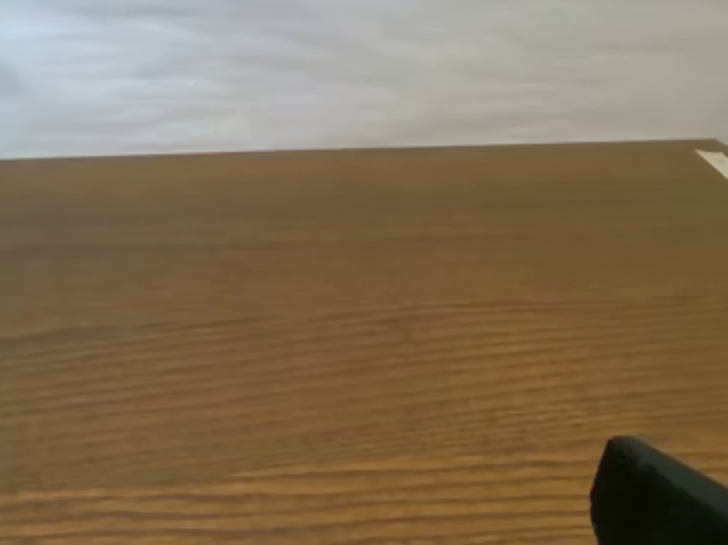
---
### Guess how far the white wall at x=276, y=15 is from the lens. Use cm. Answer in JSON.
{"estimate_cm": 56.9}

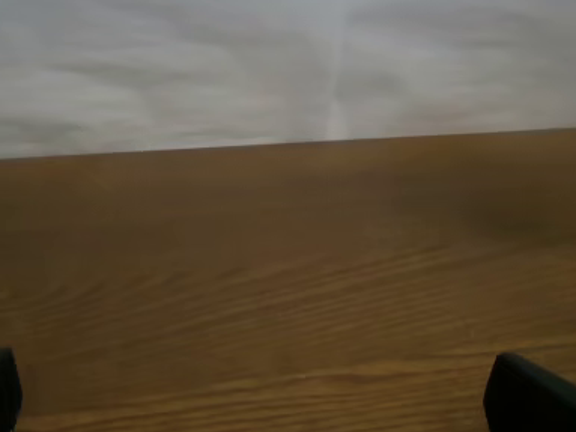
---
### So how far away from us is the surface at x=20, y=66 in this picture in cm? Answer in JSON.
{"estimate_cm": 52.7}

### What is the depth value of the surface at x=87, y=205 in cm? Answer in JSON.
{"estimate_cm": 49.6}

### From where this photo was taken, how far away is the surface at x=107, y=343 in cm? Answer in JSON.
{"estimate_cm": 33.8}

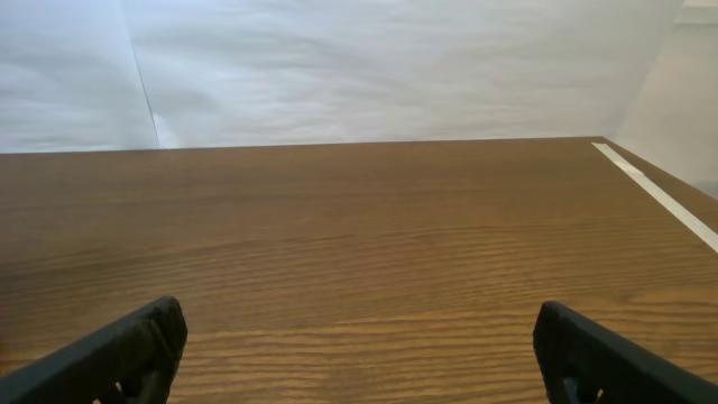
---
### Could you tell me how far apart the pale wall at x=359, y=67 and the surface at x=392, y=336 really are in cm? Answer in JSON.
{"estimate_cm": 42.3}

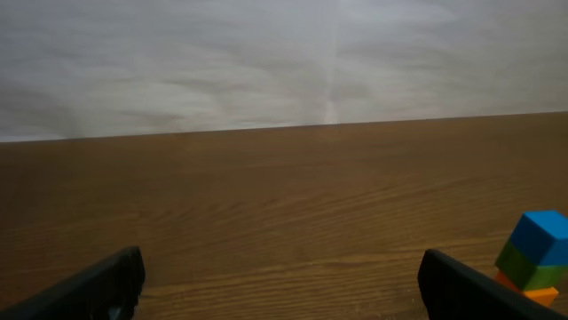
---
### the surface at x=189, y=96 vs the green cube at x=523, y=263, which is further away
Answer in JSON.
{"estimate": "surface at x=189, y=96"}

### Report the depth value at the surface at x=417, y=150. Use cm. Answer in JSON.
{"estimate_cm": 58.1}

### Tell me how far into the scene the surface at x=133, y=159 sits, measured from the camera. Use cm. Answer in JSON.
{"estimate_cm": 51.9}

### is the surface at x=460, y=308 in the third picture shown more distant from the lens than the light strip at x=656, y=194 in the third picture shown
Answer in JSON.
{"estimate": false}

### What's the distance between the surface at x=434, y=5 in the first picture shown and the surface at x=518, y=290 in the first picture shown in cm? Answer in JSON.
{"estimate_cm": 28.3}

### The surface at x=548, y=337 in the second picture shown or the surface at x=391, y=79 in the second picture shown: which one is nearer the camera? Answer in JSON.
{"estimate": "surface at x=548, y=337 in the second picture shown"}

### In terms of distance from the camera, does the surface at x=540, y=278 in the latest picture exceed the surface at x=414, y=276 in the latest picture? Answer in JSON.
{"estimate": false}

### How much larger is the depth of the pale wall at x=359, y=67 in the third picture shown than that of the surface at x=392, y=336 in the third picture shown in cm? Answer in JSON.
{"estimate_cm": 26.8}

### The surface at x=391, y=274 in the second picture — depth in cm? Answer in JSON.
{"estimate_cm": 43.5}

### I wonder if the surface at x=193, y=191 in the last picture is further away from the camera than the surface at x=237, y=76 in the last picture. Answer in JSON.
{"estimate": false}

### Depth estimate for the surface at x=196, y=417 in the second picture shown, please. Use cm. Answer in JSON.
{"estimate_cm": 29.5}

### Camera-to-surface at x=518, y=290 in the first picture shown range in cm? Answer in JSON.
{"estimate_cm": 47.6}

